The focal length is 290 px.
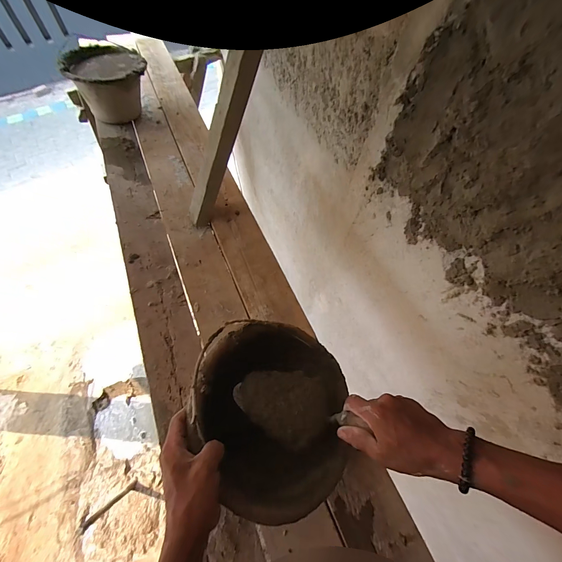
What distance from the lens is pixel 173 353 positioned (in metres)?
0.618

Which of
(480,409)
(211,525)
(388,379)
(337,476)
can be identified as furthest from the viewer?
(388,379)

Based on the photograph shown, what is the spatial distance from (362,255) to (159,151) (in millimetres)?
758

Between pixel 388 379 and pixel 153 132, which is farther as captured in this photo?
pixel 388 379

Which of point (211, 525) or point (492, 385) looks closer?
point (211, 525)

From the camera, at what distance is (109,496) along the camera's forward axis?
2108 millimetres

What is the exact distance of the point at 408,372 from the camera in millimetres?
986

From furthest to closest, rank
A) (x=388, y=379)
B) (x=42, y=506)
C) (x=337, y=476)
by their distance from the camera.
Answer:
(x=42, y=506)
(x=388, y=379)
(x=337, y=476)

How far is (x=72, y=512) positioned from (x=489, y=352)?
276.8cm

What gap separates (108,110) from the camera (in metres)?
0.950

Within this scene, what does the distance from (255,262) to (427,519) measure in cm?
130.5

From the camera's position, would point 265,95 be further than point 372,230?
Yes

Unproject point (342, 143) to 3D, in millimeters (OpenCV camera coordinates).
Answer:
(179, -400, 852)

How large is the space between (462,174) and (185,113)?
0.940 metres

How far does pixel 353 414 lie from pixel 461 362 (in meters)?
0.509

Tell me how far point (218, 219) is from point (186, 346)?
0.356m

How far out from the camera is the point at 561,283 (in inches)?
18.47

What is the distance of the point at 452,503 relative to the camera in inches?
42.28

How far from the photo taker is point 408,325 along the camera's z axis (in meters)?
0.884

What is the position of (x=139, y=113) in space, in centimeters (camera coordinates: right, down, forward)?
(-49.3, -58.5, 102.5)

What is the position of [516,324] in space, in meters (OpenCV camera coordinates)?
(0.453, 0.083, 0.565)

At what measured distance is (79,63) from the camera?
3.097 ft

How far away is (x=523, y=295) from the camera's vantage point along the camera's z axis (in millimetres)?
527
